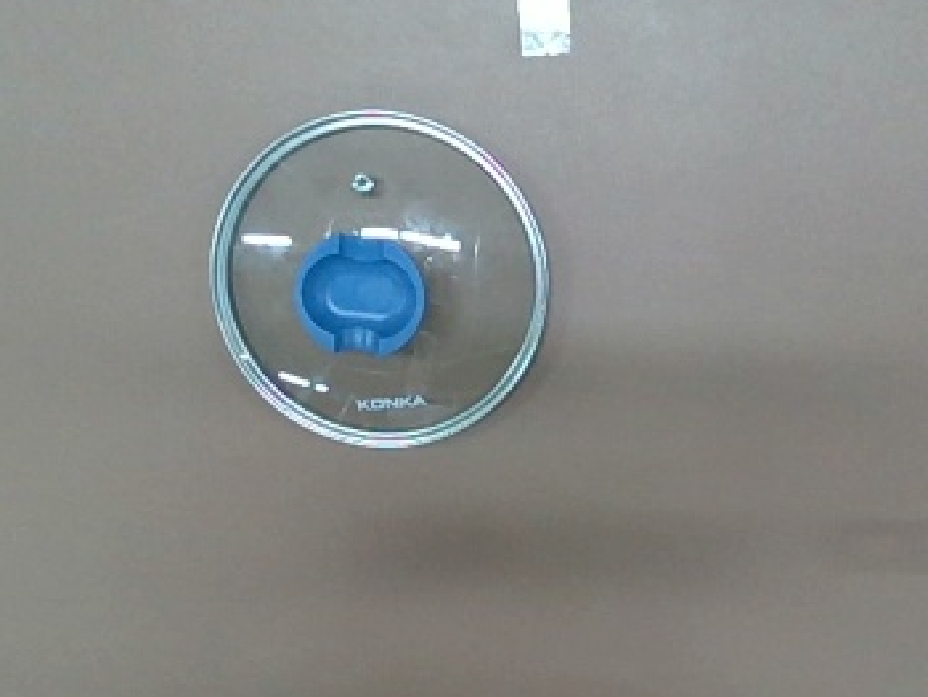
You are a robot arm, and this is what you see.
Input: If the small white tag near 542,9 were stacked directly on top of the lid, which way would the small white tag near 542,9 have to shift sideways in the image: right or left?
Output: left
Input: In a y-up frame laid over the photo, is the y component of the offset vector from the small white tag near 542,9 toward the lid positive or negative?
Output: negative
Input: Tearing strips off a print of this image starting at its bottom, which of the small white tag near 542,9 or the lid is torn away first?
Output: the lid
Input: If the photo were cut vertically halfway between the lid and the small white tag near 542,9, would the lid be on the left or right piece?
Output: left
